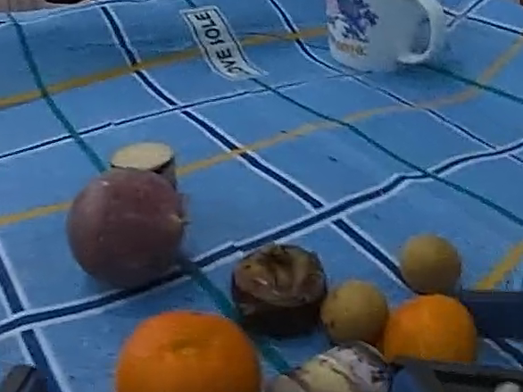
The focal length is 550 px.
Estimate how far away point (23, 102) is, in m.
0.39
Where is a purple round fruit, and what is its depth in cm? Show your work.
Location: (128, 228)
Endpoints: (117, 286), (132, 168)
Apparent size = sqrt((132 - 117)**2 + (286 - 168)**2) = 119 px
Physical size ~ 4.8 cm
Depth = focal length * physical size / apparent size = 550 * 4.8 / 119 = 22.2 cm
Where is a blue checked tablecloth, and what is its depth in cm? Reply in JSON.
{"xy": [413, 174], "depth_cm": 29.5}
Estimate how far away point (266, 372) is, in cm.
19.4
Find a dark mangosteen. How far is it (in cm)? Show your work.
Location: (279, 287)
Endpoints: (230, 290), (327, 290)
Apparent size = 327 - 230 = 97 px
Physical size ~ 3.7 cm
Depth = focal length * physical size / apparent size = 550 * 3.7 / 97 = 21.0 cm
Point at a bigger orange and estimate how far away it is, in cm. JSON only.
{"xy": [187, 381], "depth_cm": 15.3}
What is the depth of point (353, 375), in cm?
15.2
